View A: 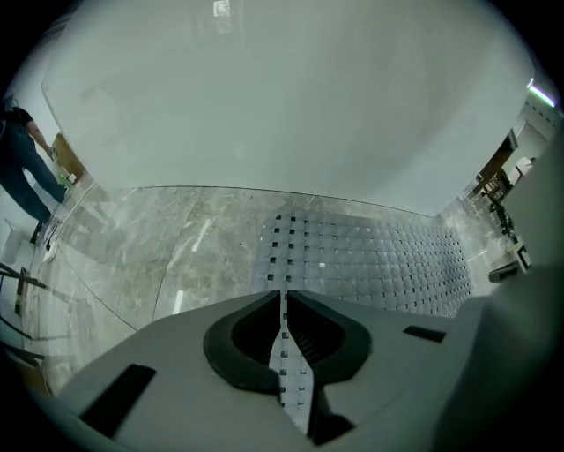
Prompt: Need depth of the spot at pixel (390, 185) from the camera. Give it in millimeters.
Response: 238

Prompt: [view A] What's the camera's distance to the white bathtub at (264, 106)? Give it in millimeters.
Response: 151

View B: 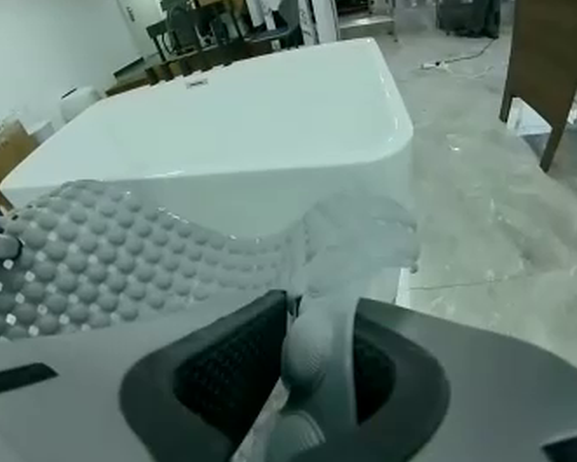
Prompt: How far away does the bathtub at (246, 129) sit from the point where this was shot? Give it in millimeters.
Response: 997

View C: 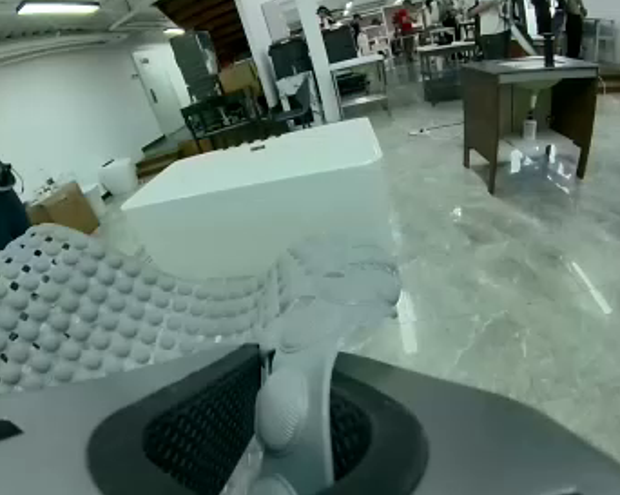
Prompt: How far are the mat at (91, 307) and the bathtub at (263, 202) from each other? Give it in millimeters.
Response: 962

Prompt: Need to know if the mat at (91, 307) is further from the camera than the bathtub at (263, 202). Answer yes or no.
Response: no

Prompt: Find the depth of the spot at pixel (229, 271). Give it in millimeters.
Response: 1525

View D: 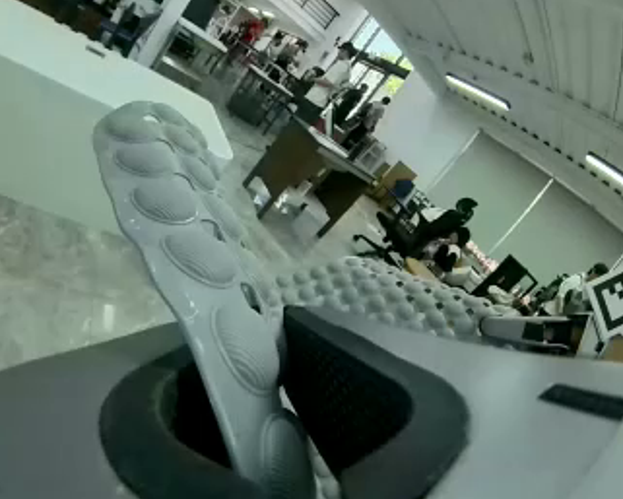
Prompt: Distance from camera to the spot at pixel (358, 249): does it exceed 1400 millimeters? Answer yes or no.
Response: yes

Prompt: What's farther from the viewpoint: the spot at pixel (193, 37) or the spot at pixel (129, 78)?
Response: spot at pixel (193, 37)

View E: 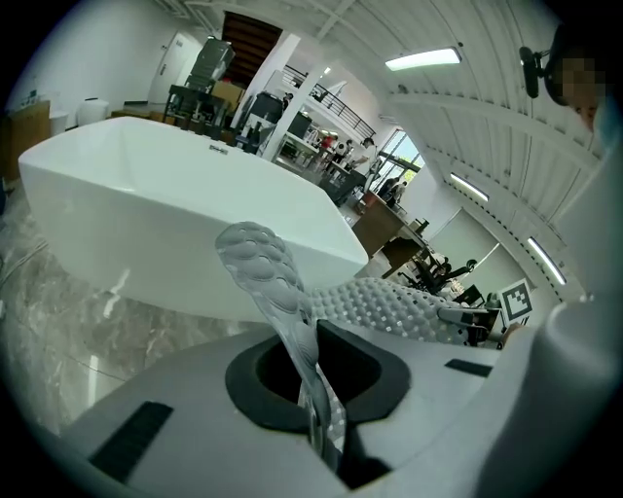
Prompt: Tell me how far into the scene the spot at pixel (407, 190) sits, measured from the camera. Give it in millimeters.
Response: 4982

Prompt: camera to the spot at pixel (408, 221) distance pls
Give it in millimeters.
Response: 4847

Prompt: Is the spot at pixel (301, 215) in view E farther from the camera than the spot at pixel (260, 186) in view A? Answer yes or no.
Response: yes

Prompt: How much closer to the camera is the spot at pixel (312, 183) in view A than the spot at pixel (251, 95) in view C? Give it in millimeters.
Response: 3265

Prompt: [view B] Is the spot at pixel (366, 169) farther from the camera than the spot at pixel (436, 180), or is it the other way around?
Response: spot at pixel (436, 180)

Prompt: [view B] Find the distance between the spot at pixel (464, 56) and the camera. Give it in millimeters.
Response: 1657

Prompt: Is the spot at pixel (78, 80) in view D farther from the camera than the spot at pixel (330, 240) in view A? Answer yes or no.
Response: yes

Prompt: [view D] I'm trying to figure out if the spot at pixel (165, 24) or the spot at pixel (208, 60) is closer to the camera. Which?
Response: spot at pixel (165, 24)

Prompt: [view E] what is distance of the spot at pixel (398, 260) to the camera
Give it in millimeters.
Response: 1819

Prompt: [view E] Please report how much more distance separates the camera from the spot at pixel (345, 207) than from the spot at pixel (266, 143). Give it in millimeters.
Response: 1637

